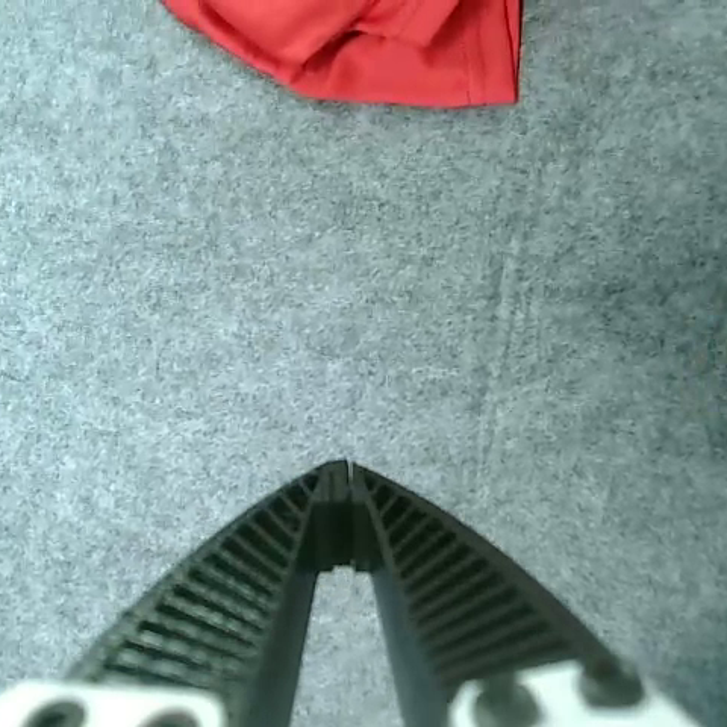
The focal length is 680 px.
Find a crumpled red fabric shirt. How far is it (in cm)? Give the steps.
Position in the image: (364, 46)
Opposite edges: (230, 53), (518, 53)
Size in pixels = 518 - 230 = 288 px
True size ~ 11.5 cm
Distance from the camera = focal length * true size / size in pixels = 680 * 11.5 / 288 = 27.2 cm
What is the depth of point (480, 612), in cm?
9.3
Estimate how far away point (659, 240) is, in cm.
24.6
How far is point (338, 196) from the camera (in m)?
0.275
